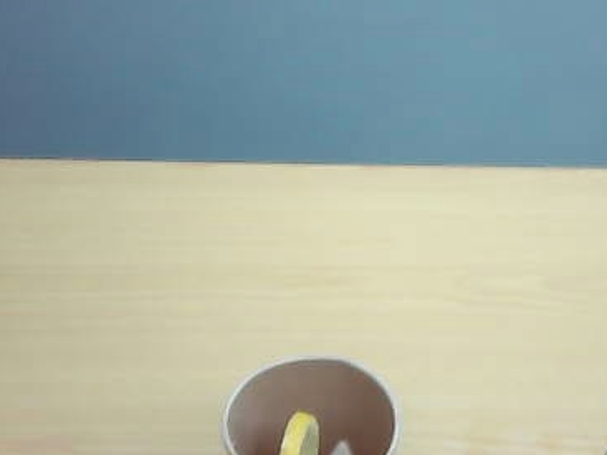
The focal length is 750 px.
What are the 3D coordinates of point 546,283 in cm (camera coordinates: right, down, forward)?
(18.1, 4.2, 54.6)

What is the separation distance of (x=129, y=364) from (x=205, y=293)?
8.1cm

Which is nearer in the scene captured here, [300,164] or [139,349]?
[139,349]

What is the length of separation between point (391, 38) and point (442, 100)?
75 mm

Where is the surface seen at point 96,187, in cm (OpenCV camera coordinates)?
(-18.1, -3.5, 68.4)

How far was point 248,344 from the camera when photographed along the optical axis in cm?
49.9

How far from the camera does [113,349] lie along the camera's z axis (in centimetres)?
49.9

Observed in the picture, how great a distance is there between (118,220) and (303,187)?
0.16 m

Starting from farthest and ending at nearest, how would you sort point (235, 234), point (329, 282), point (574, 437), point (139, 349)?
point (235, 234) → point (329, 282) → point (139, 349) → point (574, 437)

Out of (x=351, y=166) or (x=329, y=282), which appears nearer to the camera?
(x=329, y=282)

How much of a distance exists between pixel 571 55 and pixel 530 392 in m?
0.33

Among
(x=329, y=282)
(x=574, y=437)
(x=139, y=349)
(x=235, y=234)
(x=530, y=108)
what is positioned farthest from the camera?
(x=530, y=108)

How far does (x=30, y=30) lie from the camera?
66.3 cm

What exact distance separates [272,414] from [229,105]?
1.296 feet

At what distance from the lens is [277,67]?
66.6cm

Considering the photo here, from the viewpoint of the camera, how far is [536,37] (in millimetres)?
636

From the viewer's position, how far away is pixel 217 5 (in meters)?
0.64

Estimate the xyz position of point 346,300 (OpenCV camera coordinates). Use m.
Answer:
(0.031, 0.052, 0.537)

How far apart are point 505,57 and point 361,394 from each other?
409 millimetres

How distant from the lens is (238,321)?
20.48 inches

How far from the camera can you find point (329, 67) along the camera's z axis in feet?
2.17

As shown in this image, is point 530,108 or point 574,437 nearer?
point 574,437

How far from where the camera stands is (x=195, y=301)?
1.771ft
